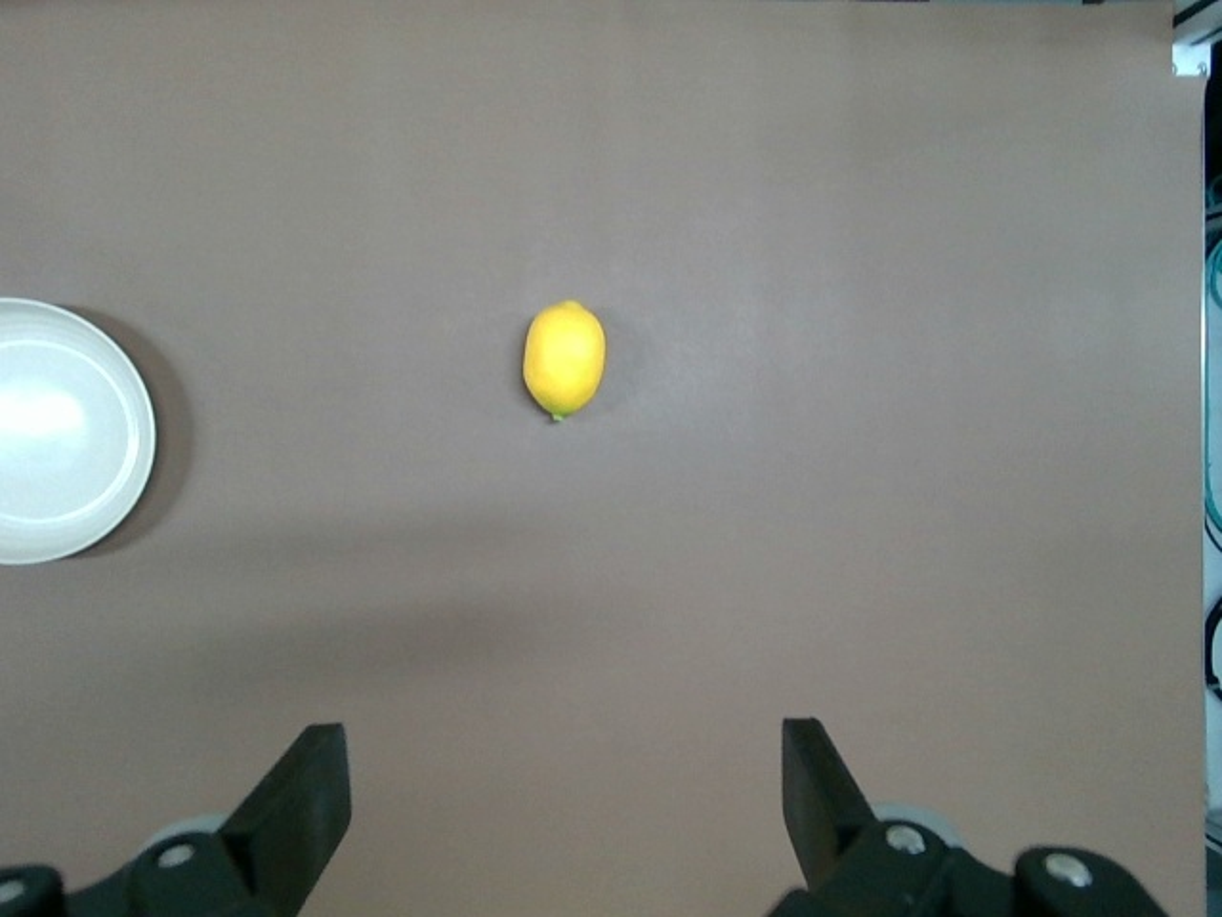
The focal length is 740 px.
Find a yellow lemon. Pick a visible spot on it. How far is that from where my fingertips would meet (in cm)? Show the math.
Where the fingertips would meet: pixel (566, 730), depth ≈ 16.4 cm
Yellow lemon: pixel (566, 342), depth ≈ 55.1 cm
Ahead = object depth − fingertip depth = 55.1 − 16.4 = 38.7 cm
Right of the fingertips ≈ -2.6 cm
Down from the fingertips ≈ -14.8 cm
Straight-line distance = √(ahead² + right² + down²) = √(38.7² + (-2.6)² + (-14.8)²) = 41.5 cm
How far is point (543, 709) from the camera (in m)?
0.624
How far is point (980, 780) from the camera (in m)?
0.671
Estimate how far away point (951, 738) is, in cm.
66.6
